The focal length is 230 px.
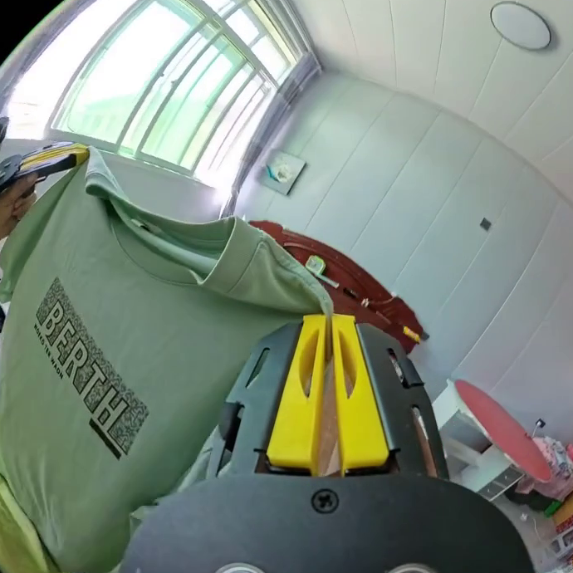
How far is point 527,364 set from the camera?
1591mm

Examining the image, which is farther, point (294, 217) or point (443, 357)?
point (294, 217)

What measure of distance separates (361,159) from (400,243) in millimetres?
1085

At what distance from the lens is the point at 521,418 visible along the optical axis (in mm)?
1550

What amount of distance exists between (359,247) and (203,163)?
6.844 ft

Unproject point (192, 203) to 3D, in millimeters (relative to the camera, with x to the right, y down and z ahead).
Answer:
(-1114, -986, 2610)

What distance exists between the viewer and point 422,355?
2207mm

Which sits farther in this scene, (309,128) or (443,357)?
(309,128)

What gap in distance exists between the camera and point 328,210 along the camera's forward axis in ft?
8.63

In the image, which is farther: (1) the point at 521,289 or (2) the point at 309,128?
(2) the point at 309,128

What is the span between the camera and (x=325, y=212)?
2.65m

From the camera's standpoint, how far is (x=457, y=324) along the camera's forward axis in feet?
6.67

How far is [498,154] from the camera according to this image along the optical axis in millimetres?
1695

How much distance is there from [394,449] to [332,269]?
2524 millimetres

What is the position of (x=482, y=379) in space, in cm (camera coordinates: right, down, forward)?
(219.7, 99.1, 186.4)

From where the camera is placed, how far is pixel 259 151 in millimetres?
2837

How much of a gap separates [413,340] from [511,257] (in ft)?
4.79

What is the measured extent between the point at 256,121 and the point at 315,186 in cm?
122.7

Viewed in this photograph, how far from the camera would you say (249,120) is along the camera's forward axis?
269.5cm

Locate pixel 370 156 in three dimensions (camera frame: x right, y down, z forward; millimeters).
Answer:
(892, -1526, 2386)

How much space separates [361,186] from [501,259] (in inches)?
68.29
